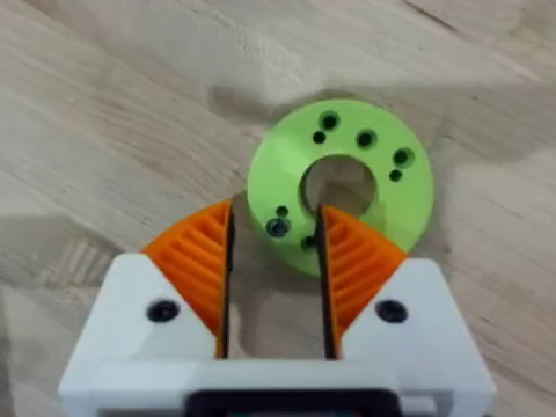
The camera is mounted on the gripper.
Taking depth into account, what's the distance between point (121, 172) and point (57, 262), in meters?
0.069 m
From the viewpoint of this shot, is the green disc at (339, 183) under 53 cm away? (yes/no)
yes
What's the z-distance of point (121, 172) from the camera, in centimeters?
23.6 cm
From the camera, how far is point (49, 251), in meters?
0.249 m
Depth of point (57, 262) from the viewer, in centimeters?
25.0 cm
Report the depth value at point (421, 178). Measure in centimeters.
20.1 cm
